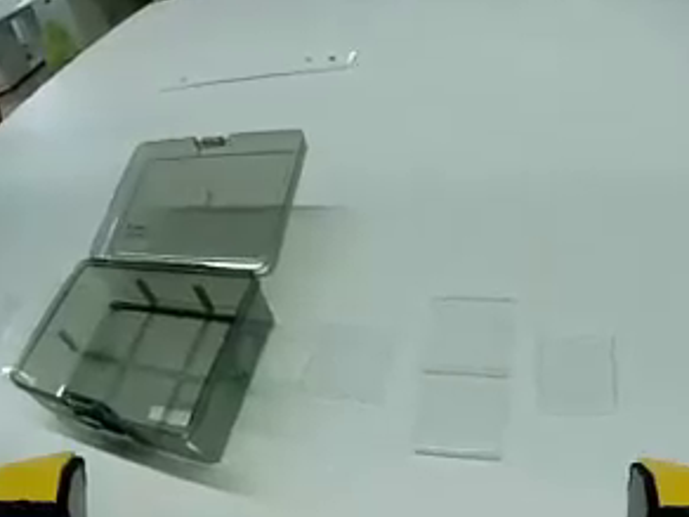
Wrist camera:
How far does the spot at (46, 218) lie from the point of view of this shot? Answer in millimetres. 510 millimetres
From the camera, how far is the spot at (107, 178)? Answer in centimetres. 53.7 centimetres
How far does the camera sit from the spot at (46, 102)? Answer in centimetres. 83.6 centimetres
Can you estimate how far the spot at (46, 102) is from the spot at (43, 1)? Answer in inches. 134.5 inches
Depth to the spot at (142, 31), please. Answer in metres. 1.014 metres
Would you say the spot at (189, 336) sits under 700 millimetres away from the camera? Yes
